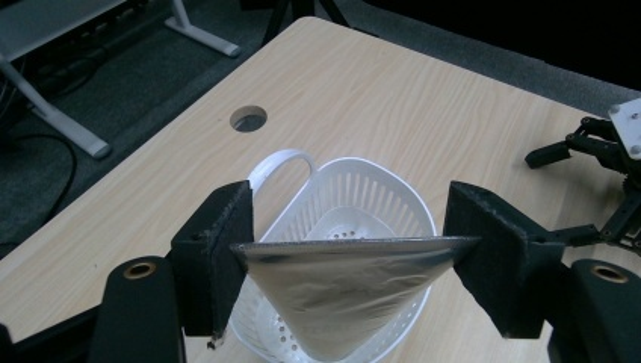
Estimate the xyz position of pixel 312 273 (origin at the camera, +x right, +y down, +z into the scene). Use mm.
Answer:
(-2, 21, 76)

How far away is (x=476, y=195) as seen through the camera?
87 mm

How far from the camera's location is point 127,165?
1.310ft

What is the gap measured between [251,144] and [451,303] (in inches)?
11.17

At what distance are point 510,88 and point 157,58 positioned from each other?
162.5 centimetres

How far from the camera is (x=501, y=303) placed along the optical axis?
7.3 cm

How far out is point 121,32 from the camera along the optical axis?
172.6cm

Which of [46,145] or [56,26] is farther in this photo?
[56,26]

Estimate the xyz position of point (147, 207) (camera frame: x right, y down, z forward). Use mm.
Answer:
(-192, 30, 365)

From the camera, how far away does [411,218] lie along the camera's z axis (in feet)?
0.865

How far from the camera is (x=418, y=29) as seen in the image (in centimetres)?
157.3

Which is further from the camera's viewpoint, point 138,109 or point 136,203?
point 138,109

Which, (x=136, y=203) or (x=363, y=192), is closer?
(x=363, y=192)

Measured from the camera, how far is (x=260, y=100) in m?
0.456

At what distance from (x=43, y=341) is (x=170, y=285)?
0.023m

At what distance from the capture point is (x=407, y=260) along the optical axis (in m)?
0.074

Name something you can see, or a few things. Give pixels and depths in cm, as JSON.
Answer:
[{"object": "pouch", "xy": [340, 291], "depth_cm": 8.3}, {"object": "basket", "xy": [378, 171], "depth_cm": 26.5}]

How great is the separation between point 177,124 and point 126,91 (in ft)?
4.211
